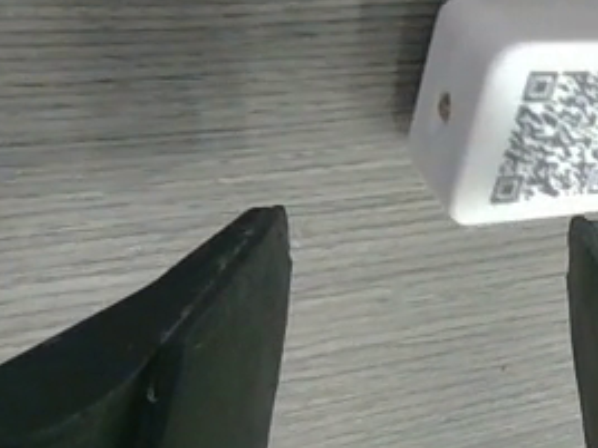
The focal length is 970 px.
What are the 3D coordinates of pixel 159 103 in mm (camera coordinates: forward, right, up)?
(156, -22, 19)

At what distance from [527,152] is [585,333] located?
0.041 m

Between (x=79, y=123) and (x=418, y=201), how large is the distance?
66 millimetres

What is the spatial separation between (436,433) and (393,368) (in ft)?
0.096

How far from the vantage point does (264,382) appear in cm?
13.2

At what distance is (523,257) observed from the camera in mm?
205

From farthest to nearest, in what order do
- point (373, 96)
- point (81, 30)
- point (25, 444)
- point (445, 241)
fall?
point (445, 241) → point (373, 96) → point (81, 30) → point (25, 444)

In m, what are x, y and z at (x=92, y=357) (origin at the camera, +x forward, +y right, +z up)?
(0.093, -0.018, -0.012)

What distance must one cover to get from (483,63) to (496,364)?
99mm

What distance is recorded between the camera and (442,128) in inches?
6.15

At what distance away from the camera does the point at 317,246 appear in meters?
0.185

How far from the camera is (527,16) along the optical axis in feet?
0.487

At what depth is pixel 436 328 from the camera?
210 millimetres

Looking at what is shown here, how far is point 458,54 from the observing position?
150mm

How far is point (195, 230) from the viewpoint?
17.4cm

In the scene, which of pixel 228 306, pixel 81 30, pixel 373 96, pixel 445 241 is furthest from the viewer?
pixel 445 241

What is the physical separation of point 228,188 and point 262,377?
47mm

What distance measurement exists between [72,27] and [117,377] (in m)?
0.073

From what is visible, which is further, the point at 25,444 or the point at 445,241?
the point at 445,241

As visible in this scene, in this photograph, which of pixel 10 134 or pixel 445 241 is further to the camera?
pixel 445 241

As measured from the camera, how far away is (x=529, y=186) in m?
0.159

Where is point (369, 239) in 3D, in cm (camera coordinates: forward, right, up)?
(18.8, 1.4, -0.3)
